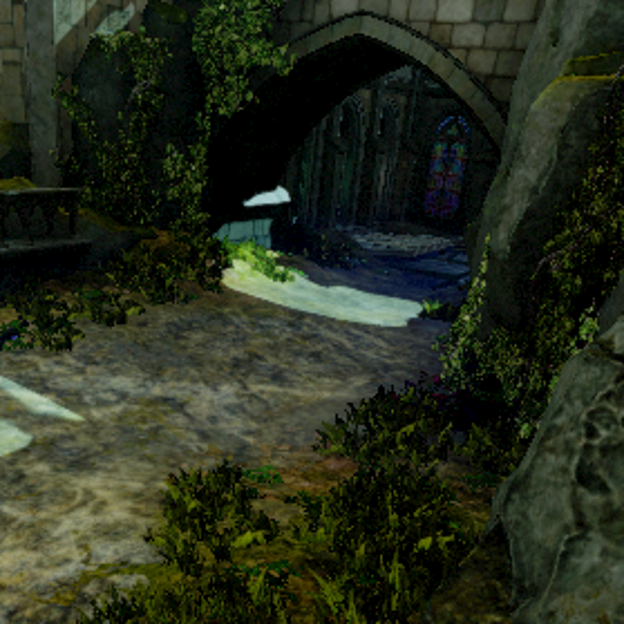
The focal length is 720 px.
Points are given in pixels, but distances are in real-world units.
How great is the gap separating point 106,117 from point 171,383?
7.02 meters

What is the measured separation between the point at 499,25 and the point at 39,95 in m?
8.50

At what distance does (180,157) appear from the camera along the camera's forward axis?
16292mm

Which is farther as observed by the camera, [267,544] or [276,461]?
[276,461]

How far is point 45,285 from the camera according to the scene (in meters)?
13.2

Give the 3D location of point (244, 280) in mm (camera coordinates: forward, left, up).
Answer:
(16054, 1538, 555)

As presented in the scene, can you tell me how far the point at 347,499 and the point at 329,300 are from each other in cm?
1070

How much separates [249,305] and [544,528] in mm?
10927

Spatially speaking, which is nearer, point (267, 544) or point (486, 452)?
point (267, 544)

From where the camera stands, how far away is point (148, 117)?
15.9 meters

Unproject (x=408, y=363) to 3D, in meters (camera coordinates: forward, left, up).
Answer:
(12.78, -1.62, -1.00)

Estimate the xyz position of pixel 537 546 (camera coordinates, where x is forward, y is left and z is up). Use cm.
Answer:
(383, -121, -128)

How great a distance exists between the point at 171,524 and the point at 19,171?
437 inches

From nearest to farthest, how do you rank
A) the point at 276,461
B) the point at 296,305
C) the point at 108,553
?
the point at 108,553
the point at 276,461
the point at 296,305

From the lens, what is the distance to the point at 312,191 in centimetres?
2741

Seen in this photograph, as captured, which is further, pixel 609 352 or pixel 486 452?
pixel 486 452

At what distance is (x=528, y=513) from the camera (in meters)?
3.99

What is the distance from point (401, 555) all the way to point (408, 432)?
12.1ft

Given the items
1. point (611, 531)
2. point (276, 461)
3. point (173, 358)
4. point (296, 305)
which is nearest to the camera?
point (611, 531)

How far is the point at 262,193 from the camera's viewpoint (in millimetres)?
20246

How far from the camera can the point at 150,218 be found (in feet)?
52.6

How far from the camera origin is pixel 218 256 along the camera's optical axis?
54.0ft

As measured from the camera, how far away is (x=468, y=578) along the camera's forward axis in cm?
397
